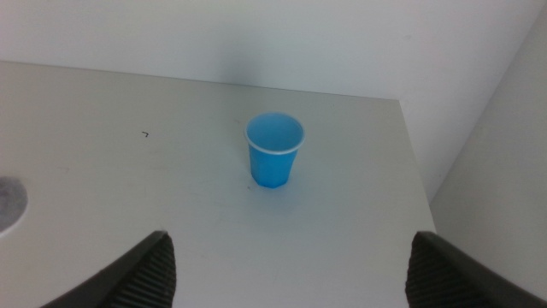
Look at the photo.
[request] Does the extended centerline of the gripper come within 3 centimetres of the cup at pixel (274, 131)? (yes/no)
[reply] No.
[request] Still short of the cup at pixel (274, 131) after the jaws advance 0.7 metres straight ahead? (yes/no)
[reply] No.
